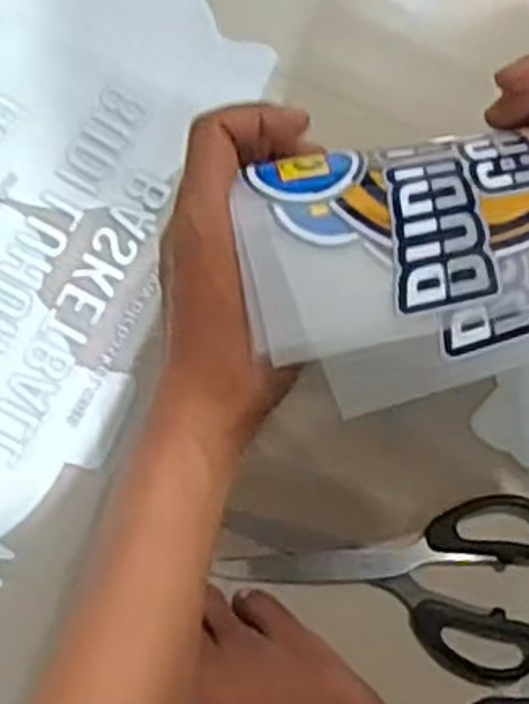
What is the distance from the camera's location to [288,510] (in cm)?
55.8

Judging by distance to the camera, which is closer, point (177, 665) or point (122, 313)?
point (177, 665)

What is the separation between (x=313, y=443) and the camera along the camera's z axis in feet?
1.85

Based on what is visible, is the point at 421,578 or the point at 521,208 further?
the point at 421,578

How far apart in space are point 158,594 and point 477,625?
0.23m

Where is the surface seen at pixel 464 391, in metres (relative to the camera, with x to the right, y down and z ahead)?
(0.115, 0.023, 0.579)

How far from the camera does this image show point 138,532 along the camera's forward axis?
409 mm

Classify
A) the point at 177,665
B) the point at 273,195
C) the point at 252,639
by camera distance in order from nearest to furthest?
the point at 177,665 → the point at 273,195 → the point at 252,639

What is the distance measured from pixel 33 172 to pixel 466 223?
25.5cm

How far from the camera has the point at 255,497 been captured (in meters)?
0.55

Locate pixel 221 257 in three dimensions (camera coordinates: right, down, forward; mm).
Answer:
(-18, -40, 431)

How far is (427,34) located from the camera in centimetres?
58.3

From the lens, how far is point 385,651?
55.7cm

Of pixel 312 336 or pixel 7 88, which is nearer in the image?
pixel 312 336

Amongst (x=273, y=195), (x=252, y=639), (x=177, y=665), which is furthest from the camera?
(x=252, y=639)

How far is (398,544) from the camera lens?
0.57m

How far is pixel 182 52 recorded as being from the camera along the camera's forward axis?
0.57m

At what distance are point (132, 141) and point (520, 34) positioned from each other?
0.23 meters

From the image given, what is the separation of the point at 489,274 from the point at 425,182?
50mm

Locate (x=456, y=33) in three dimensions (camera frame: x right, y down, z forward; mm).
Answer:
(113, -187, 583)

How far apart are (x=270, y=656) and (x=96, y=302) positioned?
0.680 feet

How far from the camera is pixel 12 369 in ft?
1.83

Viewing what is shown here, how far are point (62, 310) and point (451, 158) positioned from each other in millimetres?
234
